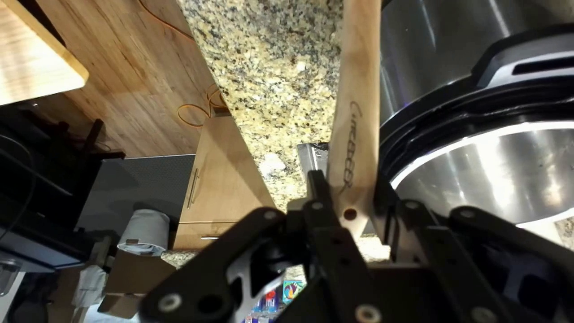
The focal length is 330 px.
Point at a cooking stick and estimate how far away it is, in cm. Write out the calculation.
Location: (353, 142)
Opposite edges: (334, 116), (379, 120)
Span in the image = √((379 - 334)² + (120 - 116)²) = 45 px
Real span ≈ 2.1 cm
Depth = focal length × real span / span in the image = 330 × 2.1 / 45 = 15.4 cm
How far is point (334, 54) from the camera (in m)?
0.441
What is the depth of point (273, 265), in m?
0.121
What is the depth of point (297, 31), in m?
0.412
